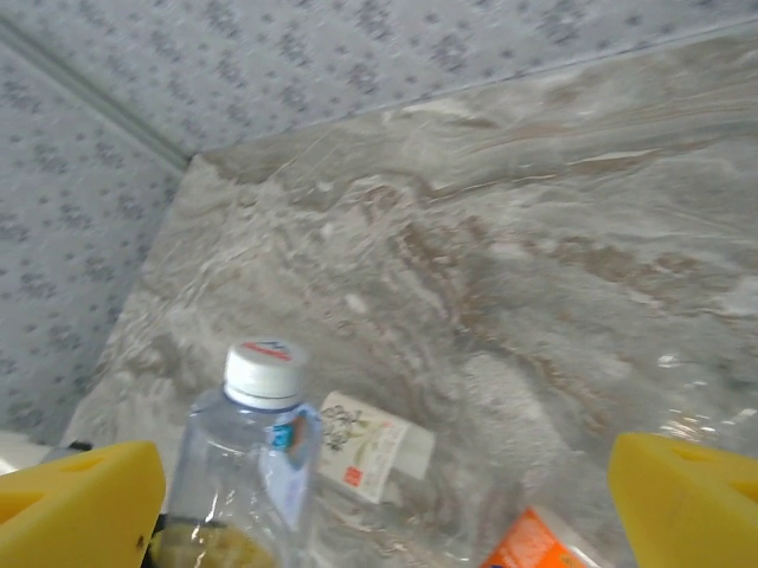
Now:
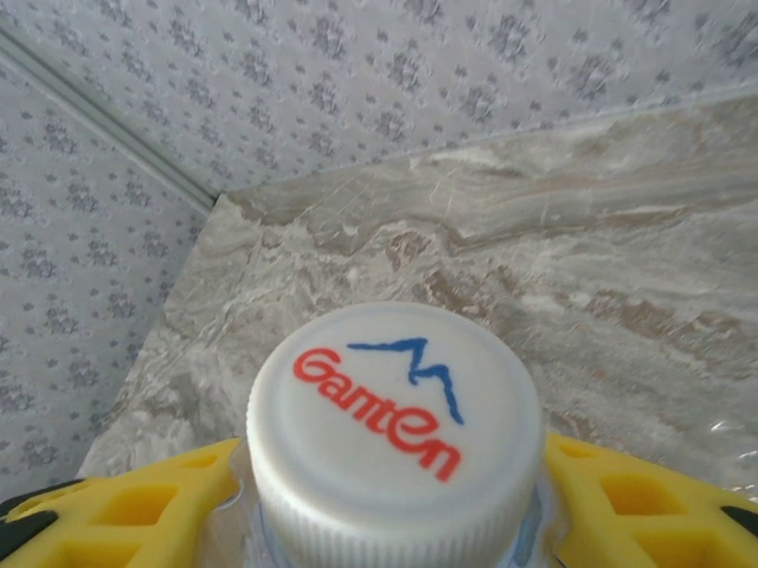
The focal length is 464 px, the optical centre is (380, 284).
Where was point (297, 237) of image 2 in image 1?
[273, 195]
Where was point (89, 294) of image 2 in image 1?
[65, 258]
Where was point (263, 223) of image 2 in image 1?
[238, 182]
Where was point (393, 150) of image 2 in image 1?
[367, 104]
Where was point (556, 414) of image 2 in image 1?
[521, 357]
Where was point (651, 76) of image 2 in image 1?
[622, 19]
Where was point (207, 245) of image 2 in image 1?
[183, 206]
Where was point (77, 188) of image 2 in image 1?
[44, 149]
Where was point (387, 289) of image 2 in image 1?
[361, 243]
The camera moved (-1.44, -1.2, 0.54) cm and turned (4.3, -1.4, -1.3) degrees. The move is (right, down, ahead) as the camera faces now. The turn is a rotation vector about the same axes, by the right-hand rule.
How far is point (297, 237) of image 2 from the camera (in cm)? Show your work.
Same point in image 1: (273, 195)
Lens distortion: small
With the camera's turn undone = (273, 195) rotated by (-4.3, 1.4, 1.3) degrees = (288, 229)
Disparity in x = 288 - 297 = -9 px, too small to triangulate
Depth ≈ 61.9 cm
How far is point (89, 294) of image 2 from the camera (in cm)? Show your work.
Same point in image 1: (65, 258)
Lens distortion: small
With the camera's turn undone = (65, 258) rotated by (-4.3, 1.4, 1.3) degrees = (82, 286)
Disparity in y = 286 - 294 = -8 px, too small to triangulate
Depth ≈ 69.4 cm
